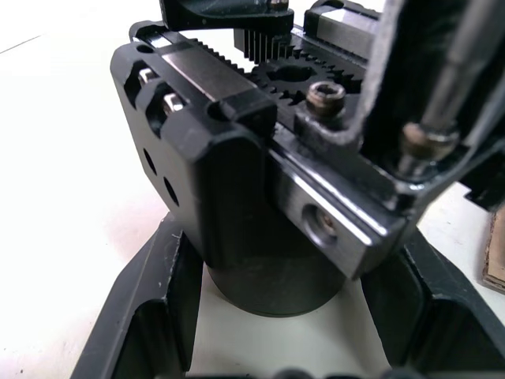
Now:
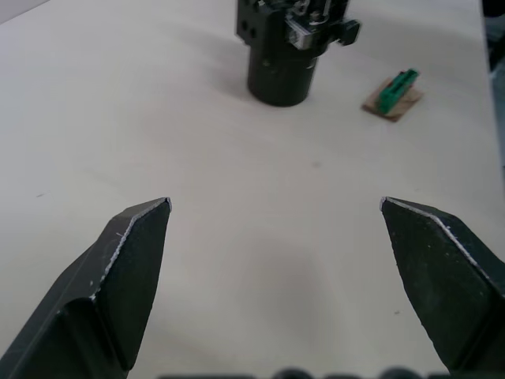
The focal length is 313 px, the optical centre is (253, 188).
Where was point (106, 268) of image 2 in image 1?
on the gripper
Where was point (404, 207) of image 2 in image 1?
on the gripper
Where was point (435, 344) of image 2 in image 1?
on the gripper
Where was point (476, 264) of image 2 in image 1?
on the gripper
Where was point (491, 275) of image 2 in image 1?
on the gripper
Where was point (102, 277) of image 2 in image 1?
on the gripper
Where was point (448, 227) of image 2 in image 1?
on the gripper
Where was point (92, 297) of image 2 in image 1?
on the gripper
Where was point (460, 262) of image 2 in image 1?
on the gripper
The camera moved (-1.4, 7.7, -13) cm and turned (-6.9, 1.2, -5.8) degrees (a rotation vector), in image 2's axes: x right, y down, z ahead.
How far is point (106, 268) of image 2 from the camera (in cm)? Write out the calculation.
Same point in image 1: it moves with the camera, so can't triangulate
Depth ≈ 6.1 cm
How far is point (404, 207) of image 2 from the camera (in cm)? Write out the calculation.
Same point in image 1: it moves with the camera, so can't triangulate
Depth ≈ 9.0 cm
